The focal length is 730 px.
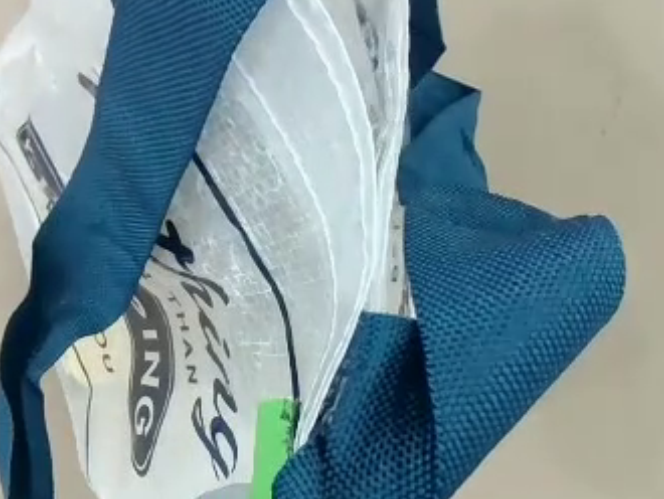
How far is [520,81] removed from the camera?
0.433 meters

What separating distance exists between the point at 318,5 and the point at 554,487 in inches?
15.86

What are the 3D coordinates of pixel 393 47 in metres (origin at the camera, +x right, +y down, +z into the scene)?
(0.011, -0.035, 0.122)

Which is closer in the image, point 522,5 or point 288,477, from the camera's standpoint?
point 288,477

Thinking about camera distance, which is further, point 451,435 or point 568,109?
point 568,109

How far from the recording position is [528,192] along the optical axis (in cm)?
43.2

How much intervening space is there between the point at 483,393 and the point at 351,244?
3.4 cm

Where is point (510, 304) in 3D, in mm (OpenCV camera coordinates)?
(30, 9, 120)

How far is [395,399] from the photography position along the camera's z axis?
0.389 ft

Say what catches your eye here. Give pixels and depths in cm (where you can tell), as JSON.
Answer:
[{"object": "bag", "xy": [232, 143]}, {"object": "navy strap handle", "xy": [355, 449], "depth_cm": 11.7}]

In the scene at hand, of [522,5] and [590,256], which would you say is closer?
[590,256]

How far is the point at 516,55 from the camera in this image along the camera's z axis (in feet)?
1.419

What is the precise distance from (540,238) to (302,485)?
0.198ft

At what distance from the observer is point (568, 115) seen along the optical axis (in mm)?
441

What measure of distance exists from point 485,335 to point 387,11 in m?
0.057

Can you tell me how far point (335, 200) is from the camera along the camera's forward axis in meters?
0.126

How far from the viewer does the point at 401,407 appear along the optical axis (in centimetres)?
11.8

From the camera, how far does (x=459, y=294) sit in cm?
12.1
